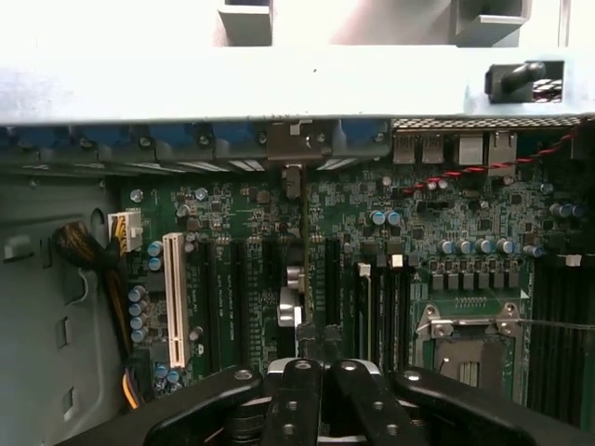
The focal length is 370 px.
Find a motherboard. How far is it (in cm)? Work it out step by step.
Location: (418, 268)
Opposite edges: (127, 262), (537, 270)
Size in the image = √((537 − 127)² + (270 − 262)²) = 410 px
Actual size ≈ 27.7 cm
Distance from the camera = focal length × actual size / size in the image = 370 × 27.7 / 410 = 25.0 cm
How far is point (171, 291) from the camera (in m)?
0.230
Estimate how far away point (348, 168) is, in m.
0.238
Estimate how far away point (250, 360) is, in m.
0.249
